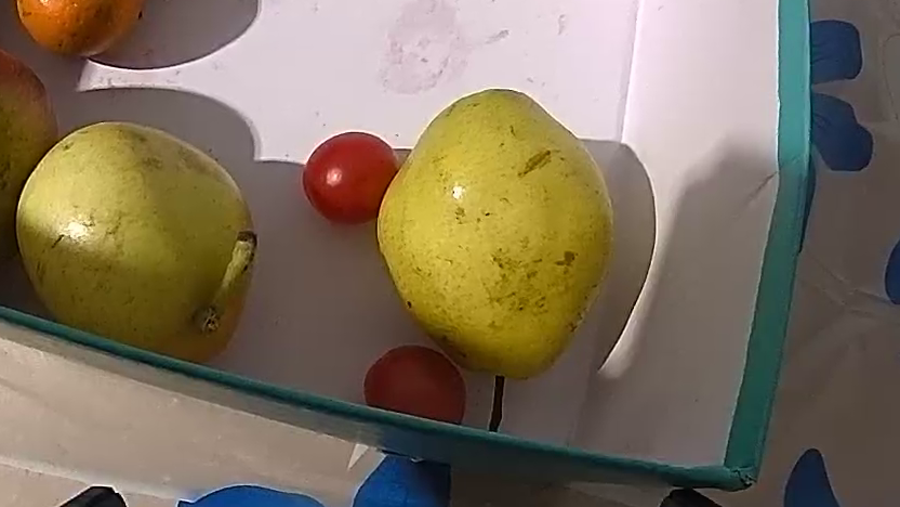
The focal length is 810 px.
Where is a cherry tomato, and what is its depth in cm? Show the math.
Pixel: (346, 176)
Edges: (327, 219), (367, 133)
Apparent size = sqrt((367 - 327)^2 + (219 - 133)^2) = 95 px
Physical size ≈ 2.6 cm
Distance = focal length * physical size / apparent size = 810 * 2.6 / 95 = 22.2 cm
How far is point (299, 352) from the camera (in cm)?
22.6
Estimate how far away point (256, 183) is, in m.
0.236
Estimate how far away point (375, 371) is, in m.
0.213
